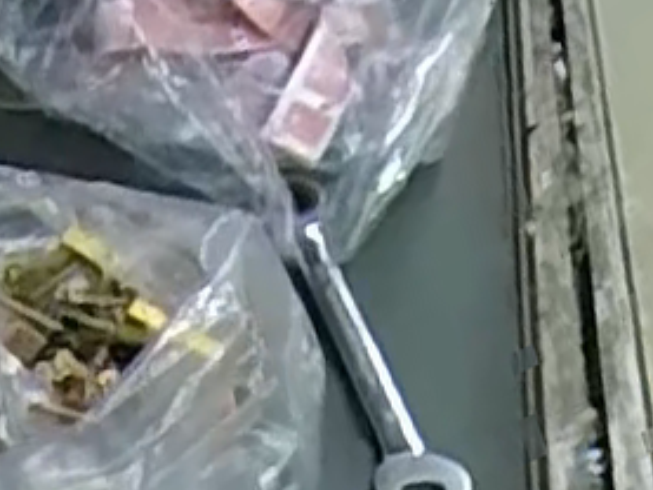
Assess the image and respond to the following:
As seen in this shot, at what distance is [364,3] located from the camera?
701 millimetres

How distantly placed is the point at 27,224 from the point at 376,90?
0.549ft

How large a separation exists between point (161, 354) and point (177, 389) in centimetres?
1.2

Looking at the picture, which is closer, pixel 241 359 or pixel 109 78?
pixel 241 359

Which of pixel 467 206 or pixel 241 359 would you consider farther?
pixel 467 206

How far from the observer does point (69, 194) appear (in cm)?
56.6

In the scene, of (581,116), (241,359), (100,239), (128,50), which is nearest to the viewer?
(241,359)

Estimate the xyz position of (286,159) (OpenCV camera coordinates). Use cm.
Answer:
(-1.7, -3.6, 65.1)

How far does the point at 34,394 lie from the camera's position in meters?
0.52

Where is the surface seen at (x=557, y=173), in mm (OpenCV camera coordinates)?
(106, -33, 716)

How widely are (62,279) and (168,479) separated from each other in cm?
12.6

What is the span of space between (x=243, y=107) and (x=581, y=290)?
0.529 ft

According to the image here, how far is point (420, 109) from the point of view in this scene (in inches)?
25.24

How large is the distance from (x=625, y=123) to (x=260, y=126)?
0.670 ft

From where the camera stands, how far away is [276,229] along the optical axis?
0.63 m

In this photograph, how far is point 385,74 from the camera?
667 millimetres

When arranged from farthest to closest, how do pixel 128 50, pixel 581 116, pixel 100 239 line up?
pixel 581 116
pixel 128 50
pixel 100 239

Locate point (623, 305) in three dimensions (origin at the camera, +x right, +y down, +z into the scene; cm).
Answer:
(12.2, 2.5, 64.5)

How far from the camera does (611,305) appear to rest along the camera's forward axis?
648 mm

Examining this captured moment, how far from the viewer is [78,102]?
0.64m

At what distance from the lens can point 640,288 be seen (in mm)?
650

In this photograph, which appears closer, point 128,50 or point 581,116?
point 128,50

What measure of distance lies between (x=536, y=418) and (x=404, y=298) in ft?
0.26
